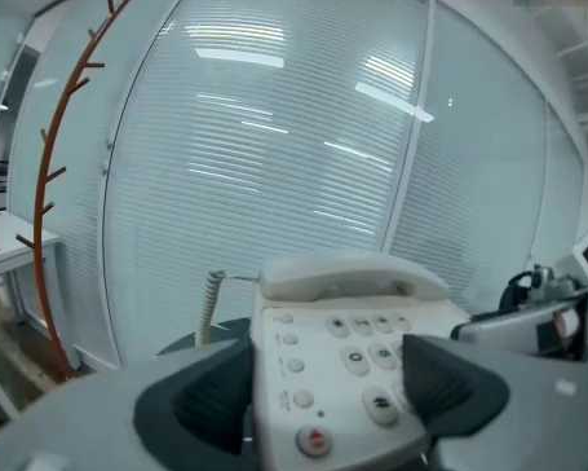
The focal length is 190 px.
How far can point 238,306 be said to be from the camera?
2.224ft

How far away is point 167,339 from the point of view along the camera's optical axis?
2.279 ft

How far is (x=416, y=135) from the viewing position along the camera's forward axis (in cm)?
59.8

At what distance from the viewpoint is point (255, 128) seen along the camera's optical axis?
59.6cm

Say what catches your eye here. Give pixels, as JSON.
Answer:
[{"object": "handset", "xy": [345, 277]}, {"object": "coiled cord", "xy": [212, 298]}]

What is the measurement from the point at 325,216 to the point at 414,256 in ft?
1.298

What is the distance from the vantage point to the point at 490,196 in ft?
2.090

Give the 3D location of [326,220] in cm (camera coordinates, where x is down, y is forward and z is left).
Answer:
(-5.1, 64.9, -10.8)

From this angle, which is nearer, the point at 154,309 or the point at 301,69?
the point at 301,69

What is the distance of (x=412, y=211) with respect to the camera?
0.648 m

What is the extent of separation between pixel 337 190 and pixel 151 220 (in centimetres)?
65.8

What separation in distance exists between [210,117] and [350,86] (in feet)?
1.611

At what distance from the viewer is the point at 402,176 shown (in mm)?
622

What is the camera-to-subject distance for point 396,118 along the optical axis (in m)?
0.594

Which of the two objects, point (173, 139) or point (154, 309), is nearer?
point (173, 139)

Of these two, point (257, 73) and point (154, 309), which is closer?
point (257, 73)

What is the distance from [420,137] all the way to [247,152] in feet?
2.061

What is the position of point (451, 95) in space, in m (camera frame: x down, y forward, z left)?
(-0.611, 0.568, -0.642)
